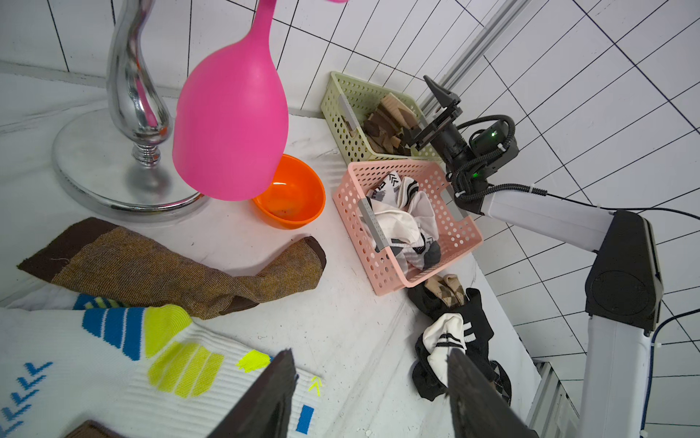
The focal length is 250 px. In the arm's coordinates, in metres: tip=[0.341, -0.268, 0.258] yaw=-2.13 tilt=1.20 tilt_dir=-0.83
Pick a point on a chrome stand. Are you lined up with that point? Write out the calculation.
Chrome stand: at (125, 95)
Where the gripper would land if lowered vertically: (233, 396)
Offset right in the image ≈ -0.176 m
Offset up in the image ≈ 0.206 m
Image right, in the arm's axes = (cos(yaw), sin(yaw)) = (cos(-2.13), sin(-2.13)) = (-0.531, -0.848)
Image up, in the arm's axes = (-sin(yaw), cos(yaw)) = (0.848, -0.531)
Move = offset right × image right + offset up × image up = -0.176 × (-0.531, -0.848) + 0.206 × (0.848, -0.531) = (0.268, 0.040) m
Goal = tip + move = (0.341, -0.268) + (0.268, 0.040) = (0.609, -0.228) m
Distance to move = √(0.268² + 0.040²) = 0.271 m
Lined up (within 0.02 m)? 0.271 ≥ 0.02, so no
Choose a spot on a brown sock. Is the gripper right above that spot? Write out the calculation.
Brown sock: at (170, 269)
Where the gripper would land if lowered vertically: (233, 396)
Offset right in the image ≈ -0.093 m
Offset up in the image ≈ 0.092 m
Image right, in the arm's axes = (cos(yaw), sin(yaw)) = (cos(-2.13), sin(-2.13)) = (-0.531, -0.848)
Image up, in the arm's axes = (-sin(yaw), cos(yaw)) = (0.848, -0.531)
Move = offset right × image right + offset up × image up = -0.093 × (-0.531, -0.848) + 0.092 × (0.848, -0.531) = (0.127, 0.030) m
Goal = tip + move = (0.341, -0.268) + (0.127, 0.030) = (0.468, -0.238) m
Distance to move = √(0.127² + 0.030²) = 0.130 m
Lined up (within 0.02 m)? 0.130 ≥ 0.02, so no
